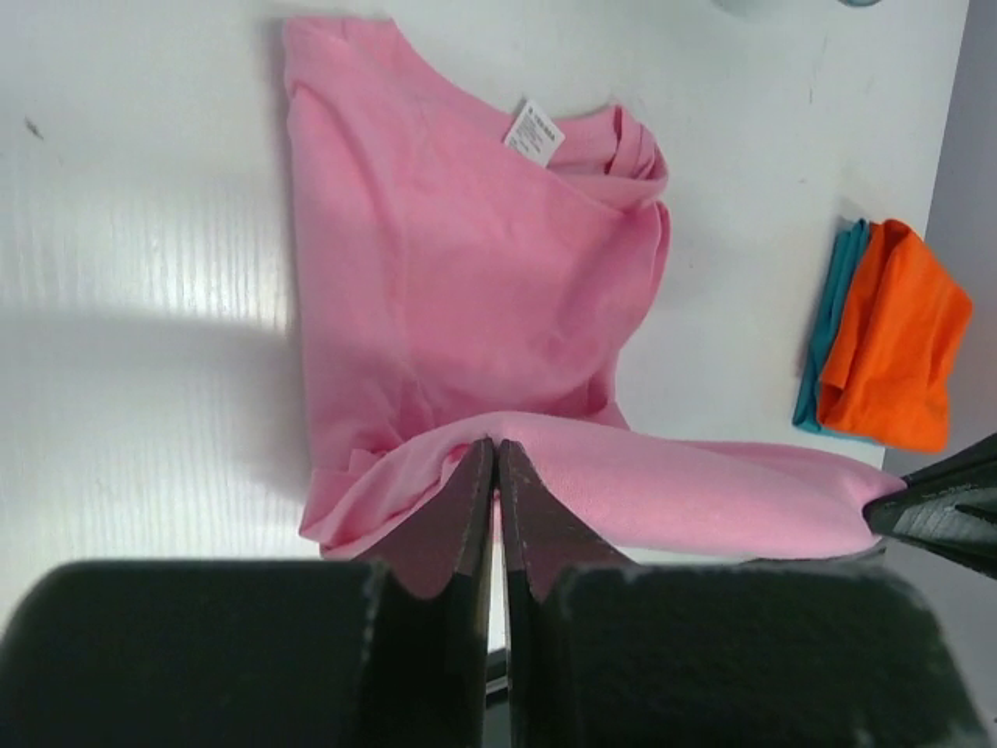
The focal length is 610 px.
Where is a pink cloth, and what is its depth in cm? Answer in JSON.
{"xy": [475, 281], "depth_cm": 33.1}
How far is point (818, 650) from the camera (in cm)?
3.0
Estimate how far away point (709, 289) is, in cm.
45.6
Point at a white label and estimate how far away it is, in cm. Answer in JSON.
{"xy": [535, 136], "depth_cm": 34.0}
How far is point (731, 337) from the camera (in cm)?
48.3
